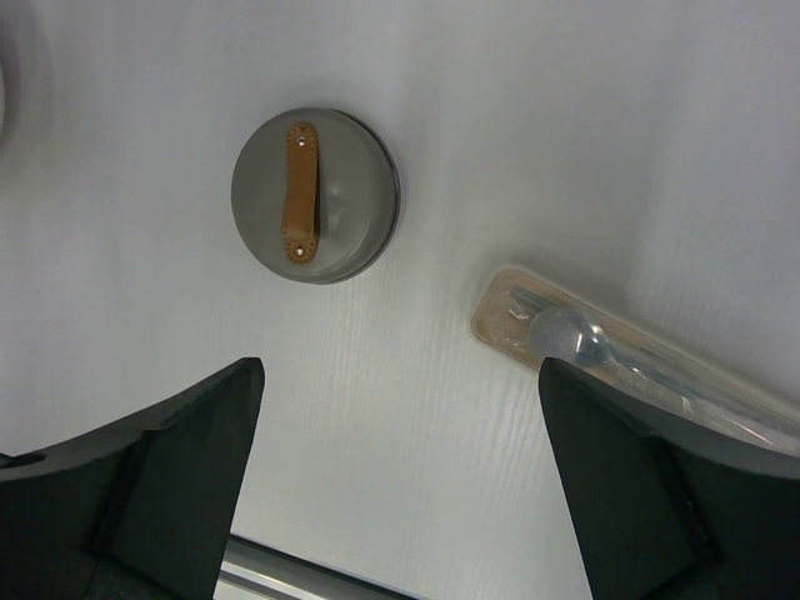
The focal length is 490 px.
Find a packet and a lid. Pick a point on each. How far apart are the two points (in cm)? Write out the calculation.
Packet: at (625, 354), depth ≈ 27.0 cm
Lid: at (315, 193), depth ≈ 28.3 cm
Gap across the image ≈ 19.7 cm
Depth gap = 28.3 - 27.0 = 1.3 cm
Total distance = √(gap across the image² + depth gap²) = √(19.7² + 1.3²) = 19.7 cm
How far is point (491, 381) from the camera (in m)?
0.305
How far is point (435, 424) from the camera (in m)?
0.319
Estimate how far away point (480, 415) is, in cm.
31.0
